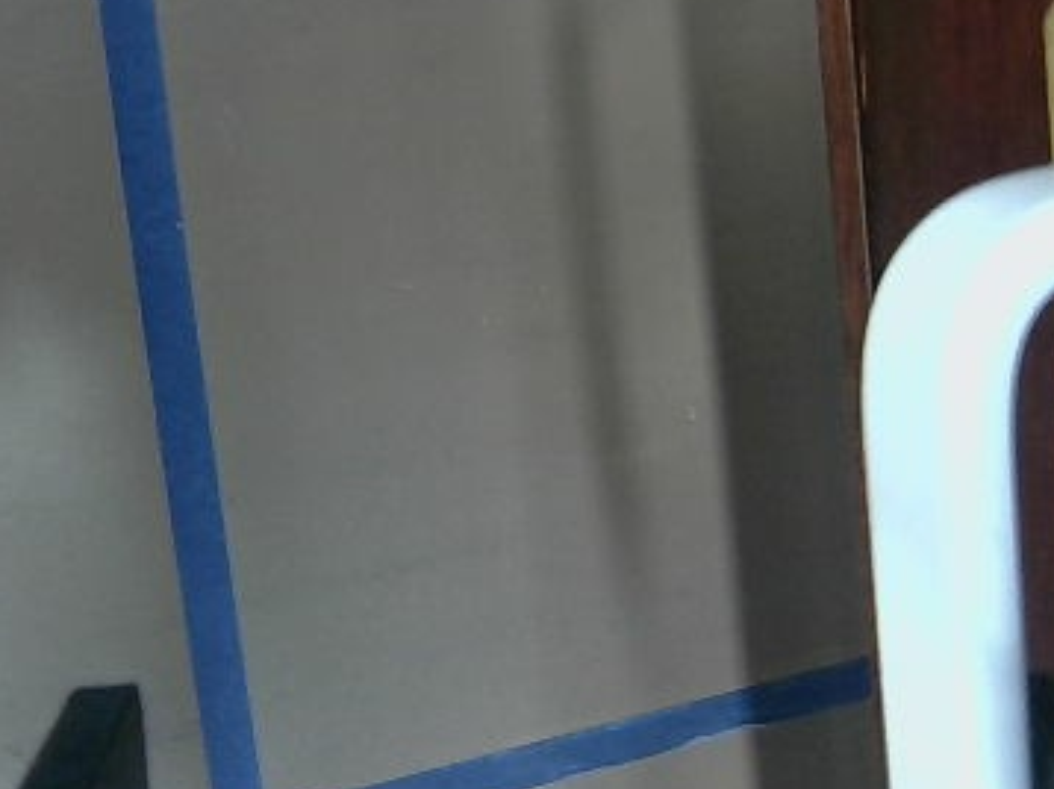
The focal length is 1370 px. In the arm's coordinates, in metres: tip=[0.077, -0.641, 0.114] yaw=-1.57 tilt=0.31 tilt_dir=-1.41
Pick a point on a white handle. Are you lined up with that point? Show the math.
White handle: at (970, 281)
Spot straight below the gripper: (333, 475)
Gap right in the picture ≈ 0.032 m
Gap up in the picture ≈ 0.052 m
Picture right, in the arm's axes = (cos(yaw), sin(yaw)) = (cos(-1.57), sin(-1.57)) = (0.001, -1.000)
Picture up, in the arm's axes = (-sin(yaw), cos(yaw)) = (1.000, 0.001)
Move = gap right * picture right + gap up * picture up = 0.032 * (0.001, -1.000) + 0.052 * (1.000, 0.001) = (0.052, -0.032) m
Goal = tip + move = (0.077, -0.641) + (0.052, -0.032) = (0.129, -0.673) m
Distance to move = sqrt(0.052^2 + (-0.032)^2) = 0.061 m
Lined up (within 0.02 m)? 0.061 >= 0.02, so no
